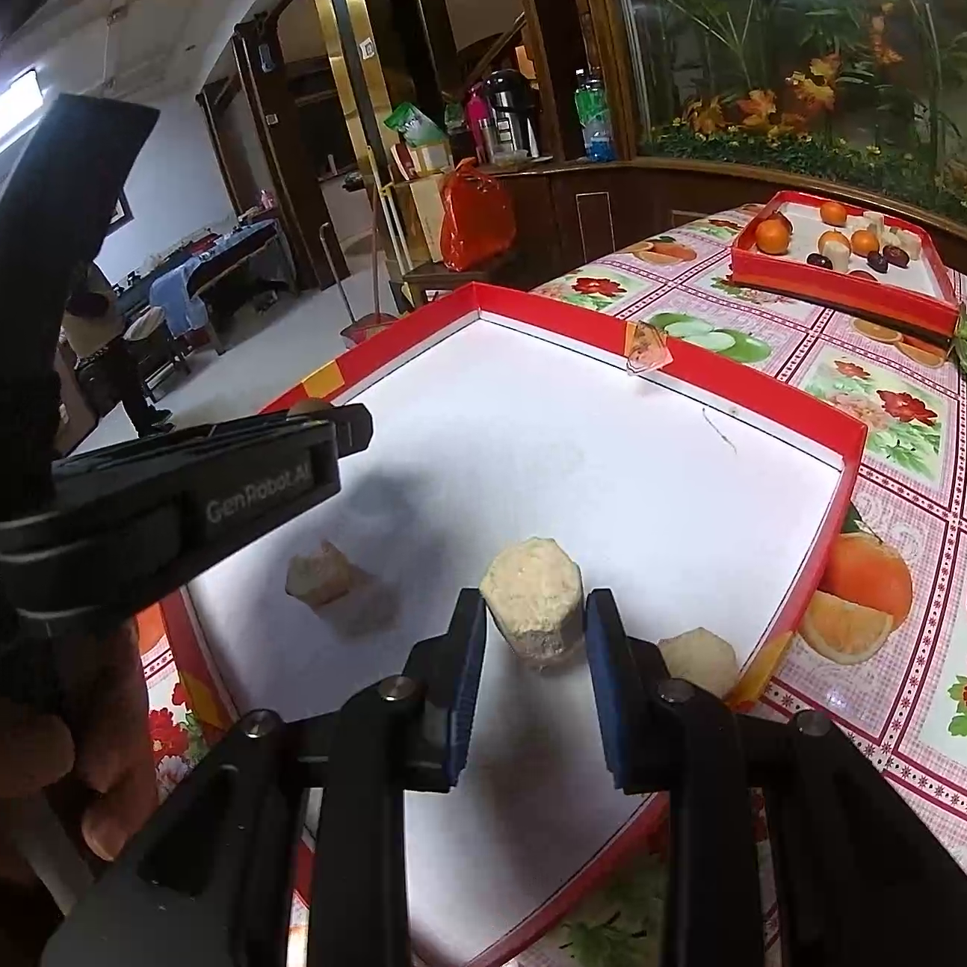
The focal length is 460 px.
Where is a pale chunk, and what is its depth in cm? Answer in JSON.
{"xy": [530, 587], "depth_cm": 11.1}
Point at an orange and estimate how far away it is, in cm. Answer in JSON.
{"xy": [867, 574], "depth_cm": 14.5}
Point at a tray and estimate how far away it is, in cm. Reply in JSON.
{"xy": [696, 486], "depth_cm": 18.6}
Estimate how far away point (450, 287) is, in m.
1.315
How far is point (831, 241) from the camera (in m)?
0.310
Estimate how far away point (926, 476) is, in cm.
16.8
